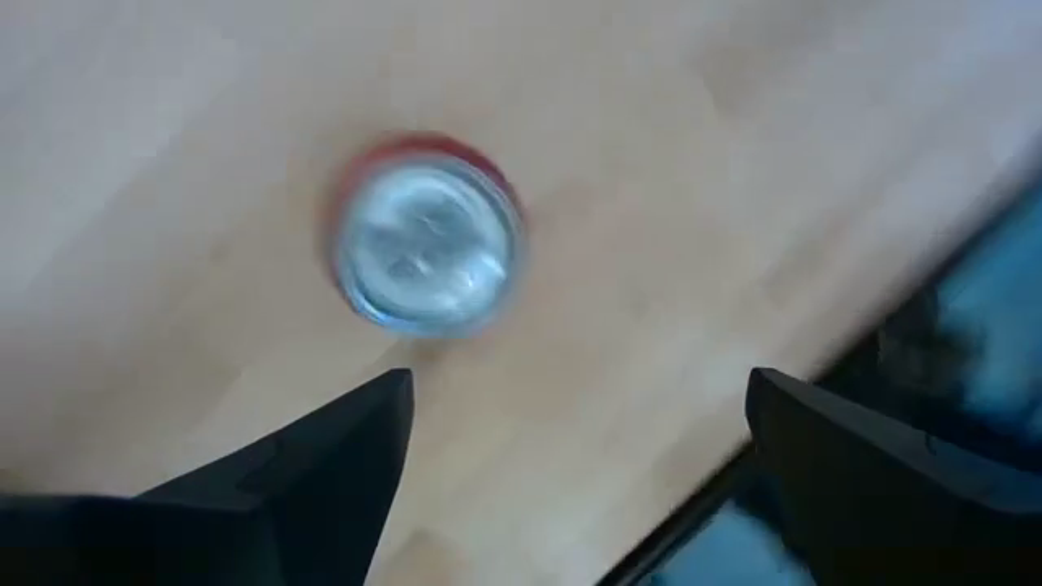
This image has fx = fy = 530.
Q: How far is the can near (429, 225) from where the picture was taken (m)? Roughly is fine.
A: 0.27 m
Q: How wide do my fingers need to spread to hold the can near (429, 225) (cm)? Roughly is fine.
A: 10 cm
